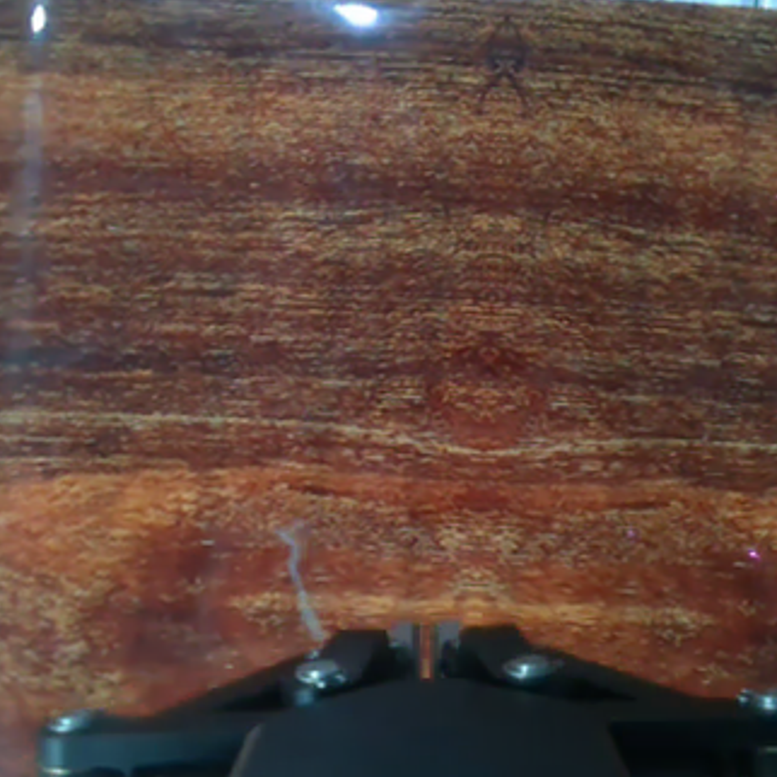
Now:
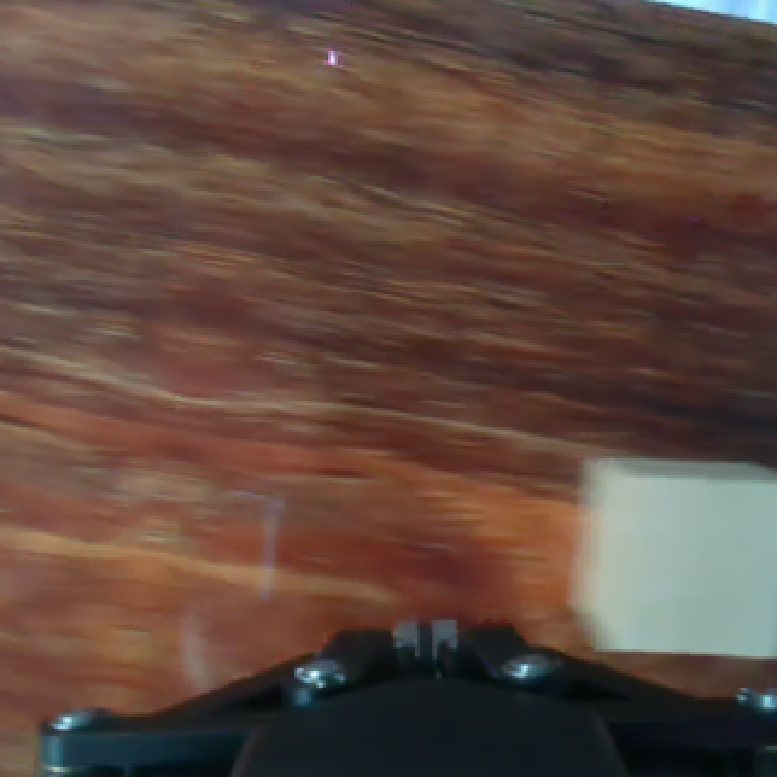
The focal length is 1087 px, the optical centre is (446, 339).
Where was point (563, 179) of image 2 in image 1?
out of view
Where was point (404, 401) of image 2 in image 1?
[685, 429]
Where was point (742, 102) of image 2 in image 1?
out of view
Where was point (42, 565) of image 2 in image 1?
[365, 629]
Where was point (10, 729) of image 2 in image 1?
out of view
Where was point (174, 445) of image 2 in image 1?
[475, 497]
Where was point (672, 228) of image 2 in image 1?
out of view
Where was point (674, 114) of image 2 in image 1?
out of view
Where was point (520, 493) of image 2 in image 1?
out of view
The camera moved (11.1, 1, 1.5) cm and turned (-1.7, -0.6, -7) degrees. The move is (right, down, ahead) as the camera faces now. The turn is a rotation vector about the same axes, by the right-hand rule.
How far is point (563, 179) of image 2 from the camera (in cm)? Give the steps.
Match in image 1: out of view, so can't triangulate
Depth by eye ≈ 42.2 cm
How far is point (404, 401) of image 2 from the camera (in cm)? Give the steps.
Match in image 1: (685, 429)
Lens distortion: small
With the camera's turn undone = (685, 429) rotated by (1.7, 0.6, 7) degrees = (686, 426)
Shift in x = 686 − 404 = 282 px
Pixels from centre = 686 − 446 = 240 px
Depth = (focal length × move right − pixels from centre × move ahead) ÷ shift = (1087 × 11.1 − 240 × 1.5) ÷ 282 = (12065.7 − 360) ÷ 282 = 11705.7 ÷ 282 = 41.5 cm
